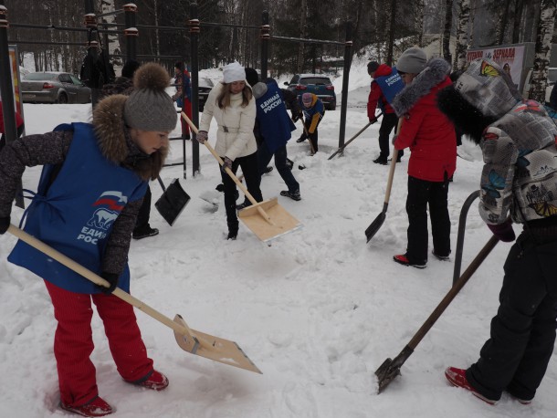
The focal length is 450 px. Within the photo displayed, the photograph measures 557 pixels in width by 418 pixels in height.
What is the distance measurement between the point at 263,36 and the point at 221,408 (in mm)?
5405

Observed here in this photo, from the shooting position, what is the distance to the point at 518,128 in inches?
75.3

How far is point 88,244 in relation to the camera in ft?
6.96

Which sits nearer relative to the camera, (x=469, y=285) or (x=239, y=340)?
(x=239, y=340)

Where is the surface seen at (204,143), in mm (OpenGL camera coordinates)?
(-740, 658, -4520)

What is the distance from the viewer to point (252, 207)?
4152 millimetres

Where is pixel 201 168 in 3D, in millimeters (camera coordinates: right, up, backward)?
(-1263, 665, -7344)

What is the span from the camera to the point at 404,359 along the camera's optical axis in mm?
2475

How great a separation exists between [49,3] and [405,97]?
27.1 meters

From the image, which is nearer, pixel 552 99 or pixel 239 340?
pixel 239 340

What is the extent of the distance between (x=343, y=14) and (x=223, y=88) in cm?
2994

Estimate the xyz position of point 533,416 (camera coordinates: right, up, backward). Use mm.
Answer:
(1297, -1056, -2281)

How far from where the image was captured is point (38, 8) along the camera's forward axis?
2717 cm

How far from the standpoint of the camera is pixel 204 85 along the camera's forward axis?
54.2 feet

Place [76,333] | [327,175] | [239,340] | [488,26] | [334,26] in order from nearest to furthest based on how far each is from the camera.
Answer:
1. [76,333]
2. [239,340]
3. [327,175]
4. [334,26]
5. [488,26]

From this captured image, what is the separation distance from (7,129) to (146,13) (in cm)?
2240

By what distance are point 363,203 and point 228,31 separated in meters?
30.6

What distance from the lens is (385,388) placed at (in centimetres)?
247

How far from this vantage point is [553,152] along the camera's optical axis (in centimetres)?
191

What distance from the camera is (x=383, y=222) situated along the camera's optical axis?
437cm

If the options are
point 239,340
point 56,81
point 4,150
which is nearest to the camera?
point 4,150

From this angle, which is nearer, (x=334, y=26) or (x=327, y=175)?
(x=327, y=175)

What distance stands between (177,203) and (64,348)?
9.21 ft
